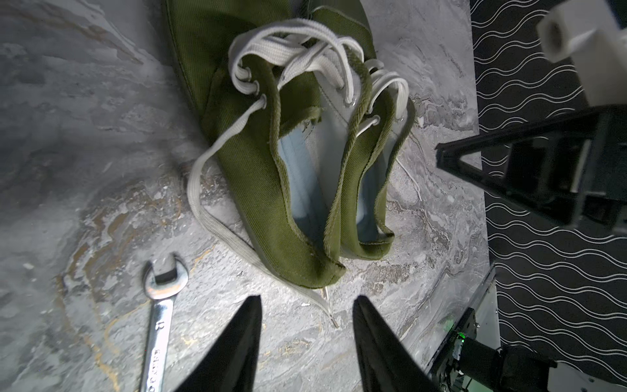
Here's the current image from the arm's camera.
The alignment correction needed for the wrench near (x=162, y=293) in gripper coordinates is 0.100 m to the left and 0.041 m down.
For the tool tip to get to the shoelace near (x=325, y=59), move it 0.010 m to the right, 0.092 m up and 0.088 m forward.
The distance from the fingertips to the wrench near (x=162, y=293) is 0.116 m.
